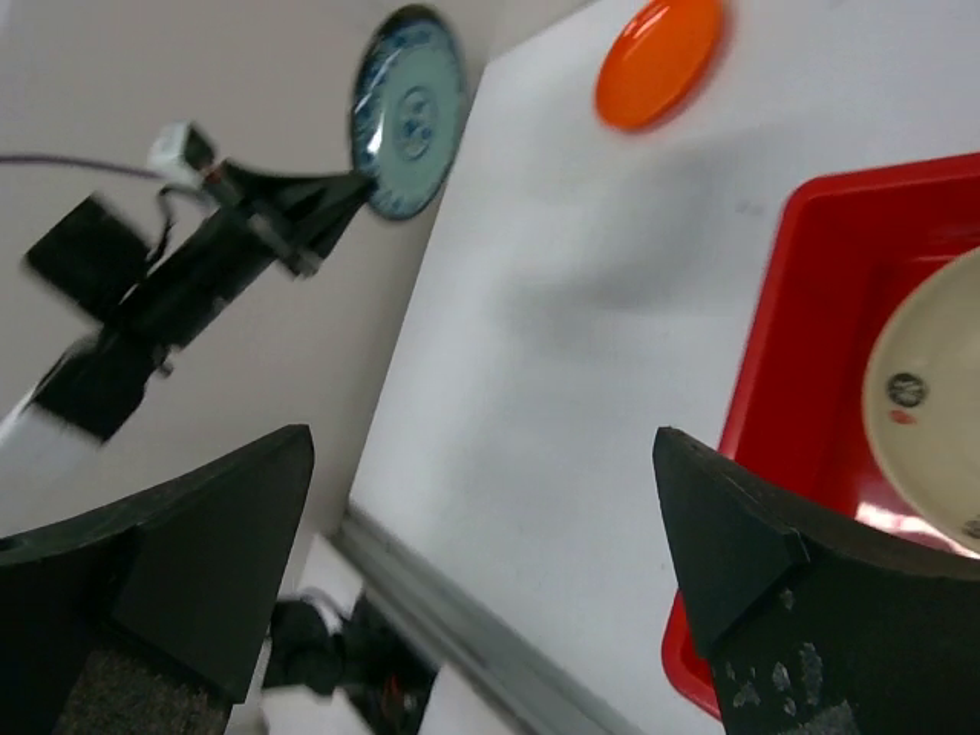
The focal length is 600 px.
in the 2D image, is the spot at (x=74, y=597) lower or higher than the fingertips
lower
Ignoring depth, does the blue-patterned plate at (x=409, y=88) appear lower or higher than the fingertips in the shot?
higher
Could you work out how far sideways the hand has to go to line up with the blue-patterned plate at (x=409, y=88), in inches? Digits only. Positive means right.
-2.6
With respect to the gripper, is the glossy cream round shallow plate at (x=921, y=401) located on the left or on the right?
right
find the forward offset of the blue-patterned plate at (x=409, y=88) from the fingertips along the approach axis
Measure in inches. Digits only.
13.8
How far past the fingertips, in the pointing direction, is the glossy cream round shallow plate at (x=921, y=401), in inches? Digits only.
3.7
